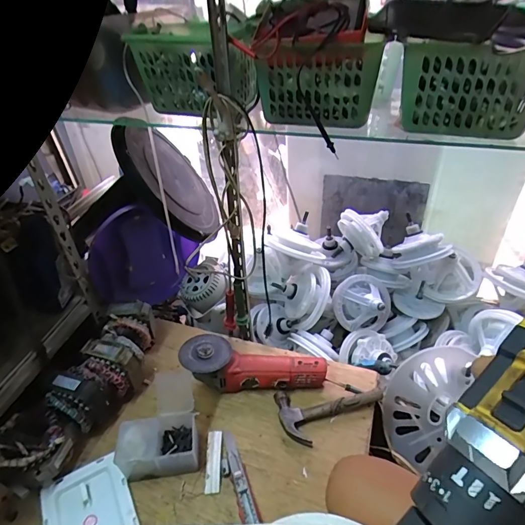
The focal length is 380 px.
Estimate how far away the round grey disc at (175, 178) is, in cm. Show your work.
Opposite edges: (114, 124), (213, 232)
Physical size: about 32.9 cm
Size in the image = sqrt((213 - 114)^2 + (232 - 124)^2) = 147 px
Distance = focal length * physical size / size in the image = 380 * 32.9 / 147 = 85.0 cm
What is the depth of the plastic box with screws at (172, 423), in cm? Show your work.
Opposite edges: (159, 372), (159, 477)
Physical size: about 18.0 cm
Size in the image = 477 - 372 = 105 px
Distance = focal length * physical size / size in the image = 380 * 18.0 / 105 = 65.1 cm
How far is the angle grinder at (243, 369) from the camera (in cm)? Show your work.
Opposite edges: (177, 354), (321, 387)
Physical size: about 29.1 cm
Size in the image = sqrt((321 - 177)^2 + (387 - 354)^2) = 148 px
Distance = focal length * physical size / size in the image = 380 * 29.1 / 148 = 74.7 cm
